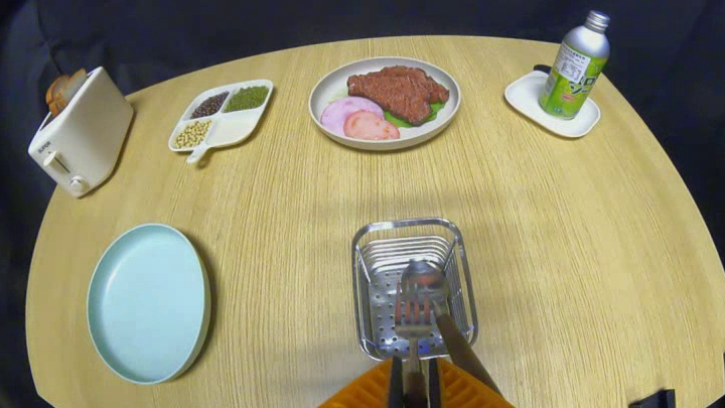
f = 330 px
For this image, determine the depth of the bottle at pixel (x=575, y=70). around 0.320 metres
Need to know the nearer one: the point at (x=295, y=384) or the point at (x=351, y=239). the point at (x=295, y=384)
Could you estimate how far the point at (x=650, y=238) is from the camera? around 0.281 metres
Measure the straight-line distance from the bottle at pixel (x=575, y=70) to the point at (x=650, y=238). around 0.260 metres
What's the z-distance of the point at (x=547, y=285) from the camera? around 0.277 metres
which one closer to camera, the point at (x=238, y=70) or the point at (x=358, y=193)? the point at (x=358, y=193)
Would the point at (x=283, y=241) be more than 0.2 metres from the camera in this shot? yes
